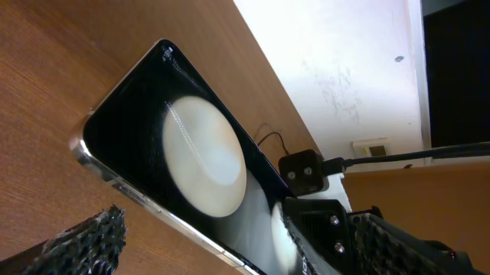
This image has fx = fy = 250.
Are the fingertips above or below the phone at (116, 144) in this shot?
below
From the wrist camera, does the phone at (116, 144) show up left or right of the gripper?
left
